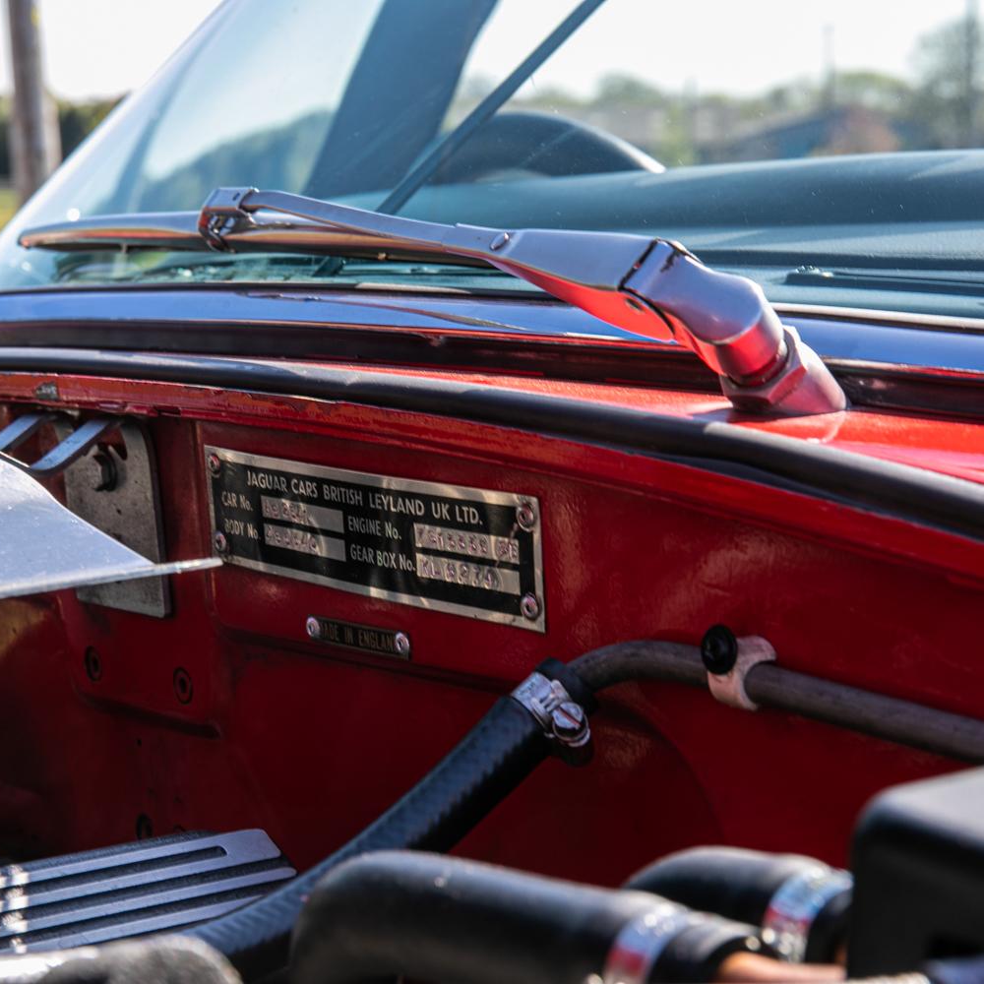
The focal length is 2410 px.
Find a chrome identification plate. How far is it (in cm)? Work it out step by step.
Location: (381, 535)
Edges: (210, 497), (540, 571)
Apparent size = √((540 − 210)² + (571 − 497)²) = 338 px
Real size ≈ 12.1 cm
Depth = focal length × real size / apparent size = 2410 × 12.1 / 338 = 86.3 cm
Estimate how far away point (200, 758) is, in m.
0.99
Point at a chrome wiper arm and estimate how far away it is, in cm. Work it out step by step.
Location: (520, 253)
Edges: (24, 235), (838, 389)
Apparent size = √((838 − 24)² + (389 − 235)²) = 828 px
Real size ≈ 27.3 cm
Depth = focal length × real size / apparent size = 2410 × 27.3 / 828 = 79.5 cm
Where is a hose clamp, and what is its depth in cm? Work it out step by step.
Location: (800, 909)
Edges: (770, 948), (832, 868)
Apparent size = √((832 − 770)² + (948 − 868)²) = 101 px
Real size ≈ 2.5 cm
Depth = focal length × real size / apparent size = 2410 × 2.5 / 101 = 59.7 cm
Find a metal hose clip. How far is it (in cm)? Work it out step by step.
Location: (555, 712)
Edges: (525, 677), (584, 748)
Apparent size = √((584 − 525)² + (748 − 677)²) = 92 px
Real size ≈ 3.0 cm
Depth = focal length × real size / apparent size = 2410 × 3.0 / 92 = 78.6 cm
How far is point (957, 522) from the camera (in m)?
0.68
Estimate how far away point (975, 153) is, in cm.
88.6
